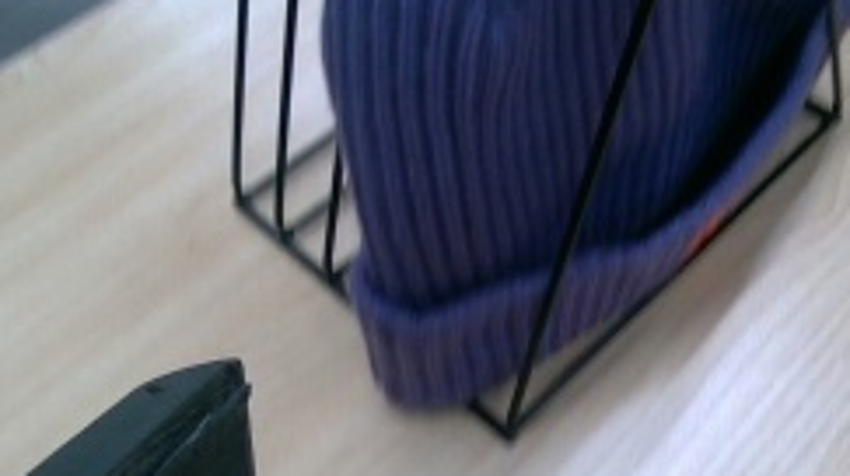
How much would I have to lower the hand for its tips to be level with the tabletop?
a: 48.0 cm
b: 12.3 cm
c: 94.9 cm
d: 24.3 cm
b
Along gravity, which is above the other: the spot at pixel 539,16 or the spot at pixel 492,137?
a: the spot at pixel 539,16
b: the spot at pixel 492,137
a
